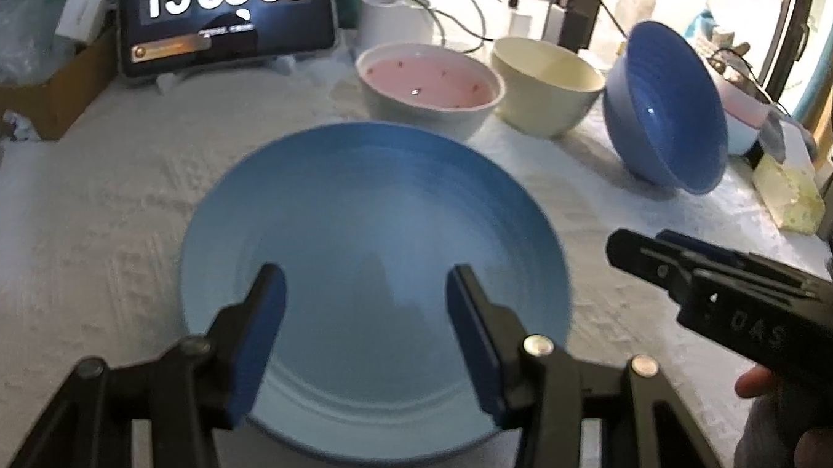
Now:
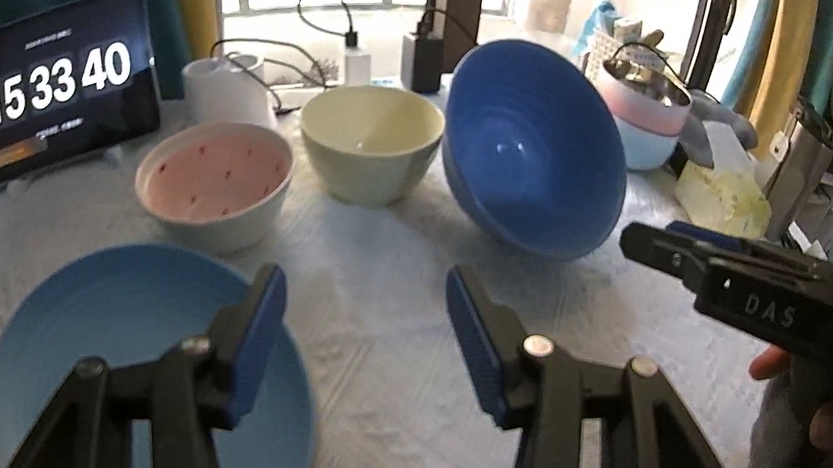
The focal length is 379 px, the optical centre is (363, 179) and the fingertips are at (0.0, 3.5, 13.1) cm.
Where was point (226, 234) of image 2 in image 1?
[455, 127]
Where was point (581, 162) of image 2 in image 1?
[694, 132]
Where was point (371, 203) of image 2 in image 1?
[540, 134]
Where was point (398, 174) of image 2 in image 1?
[571, 112]
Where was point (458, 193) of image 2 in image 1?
[612, 136]
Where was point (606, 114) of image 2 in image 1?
[717, 98]
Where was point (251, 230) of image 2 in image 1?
[463, 131]
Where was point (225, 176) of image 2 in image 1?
[416, 91]
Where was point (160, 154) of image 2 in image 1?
[367, 59]
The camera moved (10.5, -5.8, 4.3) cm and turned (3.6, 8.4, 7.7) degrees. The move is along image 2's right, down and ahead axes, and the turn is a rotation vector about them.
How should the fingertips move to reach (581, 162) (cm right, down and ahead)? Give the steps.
Same point in image 1: (694, 132)
Lens distortion: too large to triangulate
Depth by eye ≈ 28.3 cm
Right of the camera ≈ 18.5 cm
Down from the camera ≈ -1.5 cm
From the fingertips = (right, down, depth) − fingertips = (18.5, -1.5, 28.3) − (0.0, 3.5, 13.1) = (18.5, -5.0, 15.2) cm
Between the fingers? no
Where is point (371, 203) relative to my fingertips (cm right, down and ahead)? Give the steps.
Same point in image 1: (540, 134)
Lens distortion: too large to triangulate
Depth by eye ≈ 29.6 cm
Right of the camera = (x − centre x) × depth / focal length = (371 − 363) × 29.6 / 379 = 0.6 cm
Down from the camera = (y − centre y) × depth / focal length = (203 − 179) × 29.6 / 379 = 1.9 cm
From the fingertips = (right, down, depth) − fingertips = (0.6, 1.9, 29.6) − (0.0, 3.5, 13.1) = (0.6, -1.6, 16.5) cm
Between the fingers? no
